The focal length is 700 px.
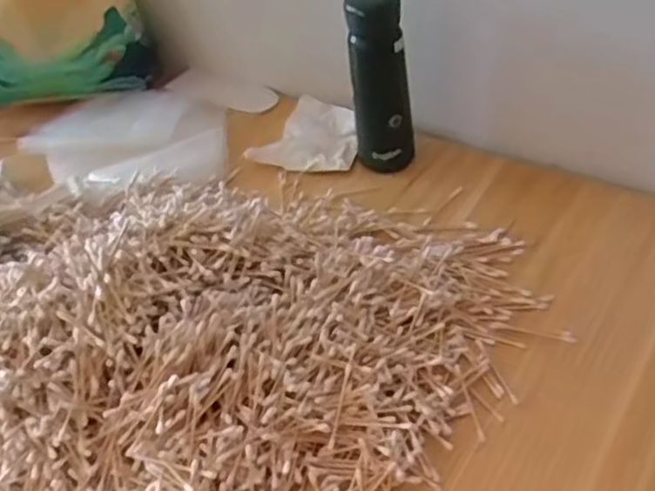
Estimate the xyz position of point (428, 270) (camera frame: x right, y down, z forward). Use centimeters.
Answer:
(9.4, 2.3, 63.6)

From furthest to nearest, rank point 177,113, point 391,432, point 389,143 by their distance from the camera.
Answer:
point 177,113 > point 389,143 > point 391,432

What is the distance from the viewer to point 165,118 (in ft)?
2.699

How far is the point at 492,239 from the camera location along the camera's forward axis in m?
0.644

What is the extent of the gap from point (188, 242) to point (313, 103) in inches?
10.23

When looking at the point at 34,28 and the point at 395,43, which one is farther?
the point at 34,28

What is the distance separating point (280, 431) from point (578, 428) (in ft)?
0.747

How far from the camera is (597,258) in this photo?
0.613m

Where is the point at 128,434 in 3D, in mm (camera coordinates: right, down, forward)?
(-149, 143, 527)

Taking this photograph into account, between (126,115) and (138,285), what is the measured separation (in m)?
0.324

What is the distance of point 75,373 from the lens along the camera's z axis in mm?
538

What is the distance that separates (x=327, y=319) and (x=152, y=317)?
0.472 feet

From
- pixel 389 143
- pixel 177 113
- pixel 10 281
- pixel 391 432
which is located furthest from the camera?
pixel 177 113

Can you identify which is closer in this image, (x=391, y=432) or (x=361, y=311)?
(x=391, y=432)

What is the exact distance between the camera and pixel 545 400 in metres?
0.534

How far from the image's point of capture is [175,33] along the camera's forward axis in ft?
2.911

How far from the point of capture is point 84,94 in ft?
2.948

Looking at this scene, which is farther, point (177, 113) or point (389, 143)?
point (177, 113)

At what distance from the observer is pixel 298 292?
1.933ft

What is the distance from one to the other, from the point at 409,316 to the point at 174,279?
7.99 inches

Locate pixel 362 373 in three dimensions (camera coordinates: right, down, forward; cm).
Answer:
(2.8, 10.0, 54.2)

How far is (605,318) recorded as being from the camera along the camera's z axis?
0.578 m

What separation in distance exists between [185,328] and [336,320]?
0.119 meters
